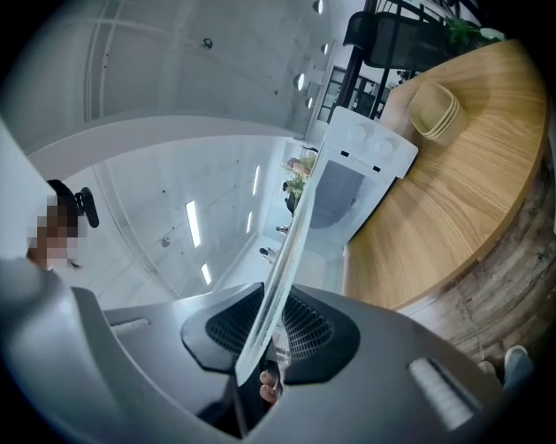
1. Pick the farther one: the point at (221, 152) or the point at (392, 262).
the point at (221, 152)
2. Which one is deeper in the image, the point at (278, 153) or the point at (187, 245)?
the point at (278, 153)
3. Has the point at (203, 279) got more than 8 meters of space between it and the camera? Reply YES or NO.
NO
